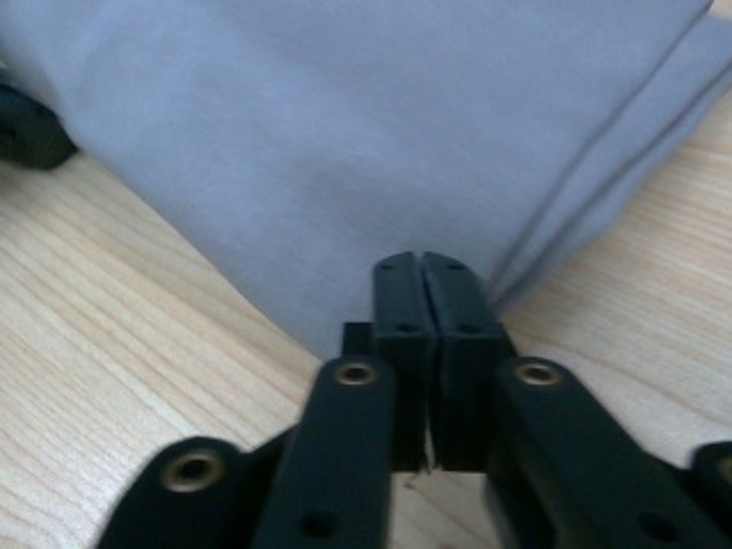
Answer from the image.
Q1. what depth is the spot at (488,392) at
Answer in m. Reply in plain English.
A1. Roughly 0.07 m from the viewpoint.

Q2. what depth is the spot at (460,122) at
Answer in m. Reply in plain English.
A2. Roughly 0.15 m from the viewpoint.

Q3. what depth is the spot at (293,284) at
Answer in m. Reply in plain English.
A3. Roughly 0.13 m from the viewpoint.

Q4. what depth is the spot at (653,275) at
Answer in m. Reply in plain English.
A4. Roughly 0.14 m from the viewpoint.

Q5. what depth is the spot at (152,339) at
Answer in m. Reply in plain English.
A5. Roughly 0.15 m from the viewpoint.

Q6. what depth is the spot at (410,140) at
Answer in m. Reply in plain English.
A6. Roughly 0.15 m from the viewpoint.

